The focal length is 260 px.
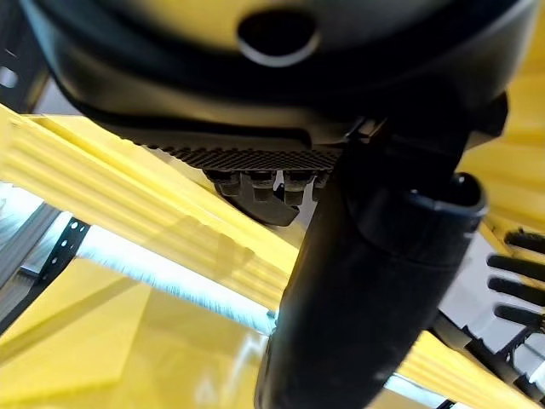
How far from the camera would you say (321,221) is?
0.064 meters

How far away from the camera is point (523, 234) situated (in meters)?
0.242

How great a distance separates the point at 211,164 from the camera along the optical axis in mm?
86

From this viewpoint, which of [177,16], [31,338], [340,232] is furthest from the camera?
[31,338]

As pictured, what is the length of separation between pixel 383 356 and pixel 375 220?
3.5 centimetres

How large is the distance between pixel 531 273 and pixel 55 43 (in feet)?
1.062

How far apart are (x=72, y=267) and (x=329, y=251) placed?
758 mm

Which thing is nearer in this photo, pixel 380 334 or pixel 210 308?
pixel 380 334

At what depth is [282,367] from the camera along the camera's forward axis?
0.244 feet

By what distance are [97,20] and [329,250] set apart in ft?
0.192

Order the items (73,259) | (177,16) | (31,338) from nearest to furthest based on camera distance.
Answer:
(177,16)
(31,338)
(73,259)

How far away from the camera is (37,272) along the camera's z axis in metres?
0.647

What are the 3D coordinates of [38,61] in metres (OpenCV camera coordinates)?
(-0.161, -0.103, 0.165)

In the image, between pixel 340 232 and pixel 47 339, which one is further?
pixel 47 339

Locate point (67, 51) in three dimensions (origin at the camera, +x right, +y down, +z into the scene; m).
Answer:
(-0.036, -0.028, 0.042)

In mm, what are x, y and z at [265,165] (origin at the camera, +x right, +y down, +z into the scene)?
(-6, -17, 83)

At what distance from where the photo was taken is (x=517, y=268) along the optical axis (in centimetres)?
23.4

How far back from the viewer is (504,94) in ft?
0.172

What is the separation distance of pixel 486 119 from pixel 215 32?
5.5cm

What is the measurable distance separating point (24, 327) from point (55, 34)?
60.2cm

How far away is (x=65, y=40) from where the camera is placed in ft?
0.132

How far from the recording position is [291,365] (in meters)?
0.072

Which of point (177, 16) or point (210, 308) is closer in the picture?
point (177, 16)
